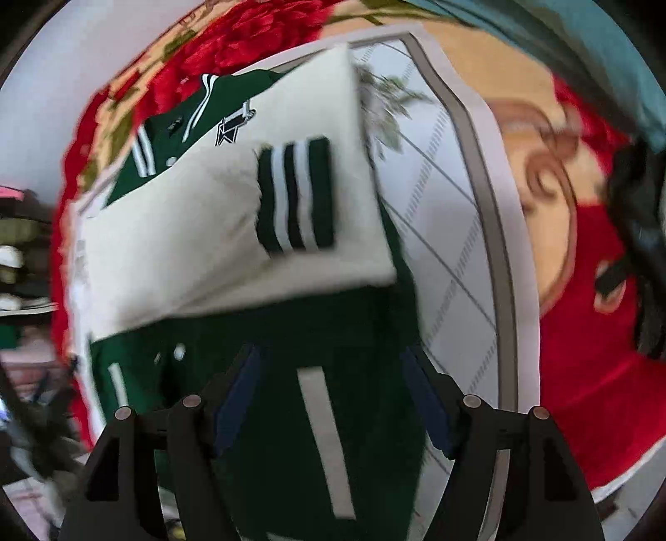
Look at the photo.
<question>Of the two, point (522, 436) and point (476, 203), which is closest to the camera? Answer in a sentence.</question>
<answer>That's point (522, 436).</answer>
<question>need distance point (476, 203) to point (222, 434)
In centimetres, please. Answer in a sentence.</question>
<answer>It's about 15.5 centimeters.</answer>
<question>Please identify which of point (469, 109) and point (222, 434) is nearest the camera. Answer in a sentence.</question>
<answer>It's point (222, 434).</answer>
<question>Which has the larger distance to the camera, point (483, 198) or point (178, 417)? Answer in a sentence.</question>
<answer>Point (483, 198) is the farther one.</answer>
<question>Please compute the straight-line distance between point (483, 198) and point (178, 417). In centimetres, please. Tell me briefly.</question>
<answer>Around 16.6 centimeters.</answer>
